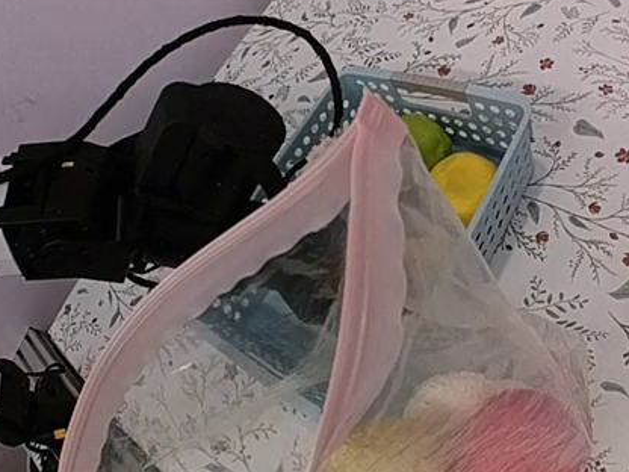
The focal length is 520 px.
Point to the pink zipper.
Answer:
(362, 229)

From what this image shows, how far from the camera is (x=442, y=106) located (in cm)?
45.1

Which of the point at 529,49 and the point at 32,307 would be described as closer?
the point at 529,49

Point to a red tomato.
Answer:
(520, 456)

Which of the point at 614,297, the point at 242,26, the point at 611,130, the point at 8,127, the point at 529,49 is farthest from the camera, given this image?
the point at 242,26

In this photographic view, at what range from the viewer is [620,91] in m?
0.428

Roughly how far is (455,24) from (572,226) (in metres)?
0.309

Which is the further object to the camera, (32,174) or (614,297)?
(614,297)

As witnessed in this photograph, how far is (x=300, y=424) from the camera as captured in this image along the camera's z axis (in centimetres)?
43.3

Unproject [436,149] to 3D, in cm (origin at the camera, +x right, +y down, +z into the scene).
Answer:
(10.8, -7.7, 44.5)

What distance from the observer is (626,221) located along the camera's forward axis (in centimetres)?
37.4

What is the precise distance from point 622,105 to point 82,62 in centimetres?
69.5

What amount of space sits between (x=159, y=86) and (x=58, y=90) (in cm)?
17.1

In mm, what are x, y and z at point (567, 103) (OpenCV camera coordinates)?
(248, -129, 452)

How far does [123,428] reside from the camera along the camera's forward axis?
0.529 meters

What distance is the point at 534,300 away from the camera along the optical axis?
0.387 metres

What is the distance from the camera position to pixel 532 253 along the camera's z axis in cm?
40.5

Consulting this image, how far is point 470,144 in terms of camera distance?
476 millimetres

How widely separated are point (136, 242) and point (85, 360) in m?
0.424
